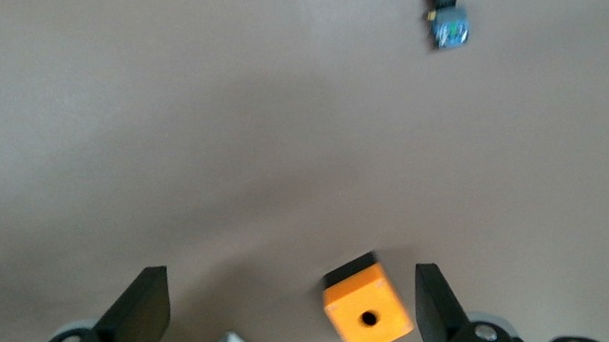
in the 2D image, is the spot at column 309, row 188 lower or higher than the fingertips In the 2D image, the spot at column 309, row 188 appears higher than the fingertips.
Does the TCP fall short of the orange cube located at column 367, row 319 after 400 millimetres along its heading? No.
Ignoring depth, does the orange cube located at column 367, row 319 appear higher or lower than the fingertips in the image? The orange cube located at column 367, row 319 is lower in the image.
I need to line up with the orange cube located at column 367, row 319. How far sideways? For the orange cube located at column 367, row 319: 2.7 inches right.
